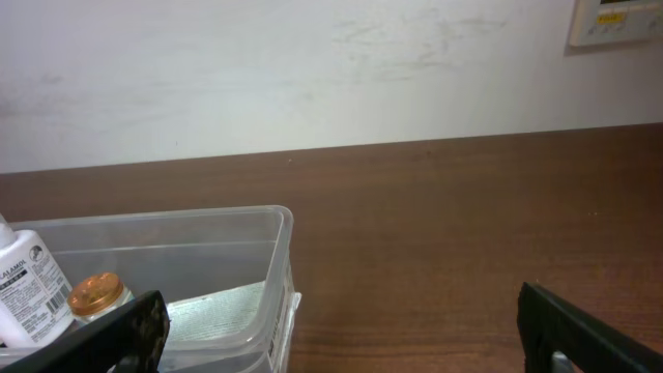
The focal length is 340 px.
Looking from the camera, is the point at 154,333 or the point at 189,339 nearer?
the point at 154,333

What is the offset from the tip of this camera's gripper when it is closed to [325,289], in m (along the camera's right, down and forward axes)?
(-0.002, 0.067, 0.233)

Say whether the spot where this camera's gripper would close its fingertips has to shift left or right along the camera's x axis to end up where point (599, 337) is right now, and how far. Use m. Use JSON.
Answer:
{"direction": "right", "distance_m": 0.052}

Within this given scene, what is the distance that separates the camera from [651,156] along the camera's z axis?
47.8 cm

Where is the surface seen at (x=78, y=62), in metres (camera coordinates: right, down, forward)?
(-0.435, -0.213, 0.578)

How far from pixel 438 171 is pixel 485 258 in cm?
19.3

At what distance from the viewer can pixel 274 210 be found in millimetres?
272

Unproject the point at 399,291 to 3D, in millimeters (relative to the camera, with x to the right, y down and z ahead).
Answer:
(67, 100, 316)

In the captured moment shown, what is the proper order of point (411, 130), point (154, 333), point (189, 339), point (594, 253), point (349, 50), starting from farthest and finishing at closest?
1. point (411, 130)
2. point (349, 50)
3. point (594, 253)
4. point (189, 339)
5. point (154, 333)

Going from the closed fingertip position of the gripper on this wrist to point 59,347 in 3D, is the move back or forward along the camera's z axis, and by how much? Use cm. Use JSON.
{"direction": "back", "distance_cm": 3.3}

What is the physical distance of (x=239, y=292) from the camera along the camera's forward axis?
28.6 cm

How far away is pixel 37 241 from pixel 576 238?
51.7 centimetres

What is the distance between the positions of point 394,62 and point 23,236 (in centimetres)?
51.7

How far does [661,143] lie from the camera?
512mm

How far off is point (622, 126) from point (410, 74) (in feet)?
1.256

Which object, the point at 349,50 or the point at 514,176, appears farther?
the point at 349,50

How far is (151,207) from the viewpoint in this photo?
504mm

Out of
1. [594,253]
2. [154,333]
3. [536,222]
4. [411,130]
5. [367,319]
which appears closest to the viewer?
[154,333]

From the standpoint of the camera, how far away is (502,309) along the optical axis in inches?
11.30

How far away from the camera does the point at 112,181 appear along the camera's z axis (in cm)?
59.8

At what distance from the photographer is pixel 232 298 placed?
282 millimetres

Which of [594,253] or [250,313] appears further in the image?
[594,253]

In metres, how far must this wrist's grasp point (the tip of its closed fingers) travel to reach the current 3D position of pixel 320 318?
0.220

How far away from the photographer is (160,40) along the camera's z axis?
0.555 meters

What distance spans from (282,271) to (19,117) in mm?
718

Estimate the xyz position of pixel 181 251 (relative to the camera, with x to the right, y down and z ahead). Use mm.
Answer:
(-135, 61, 307)

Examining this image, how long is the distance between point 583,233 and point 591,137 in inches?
11.36
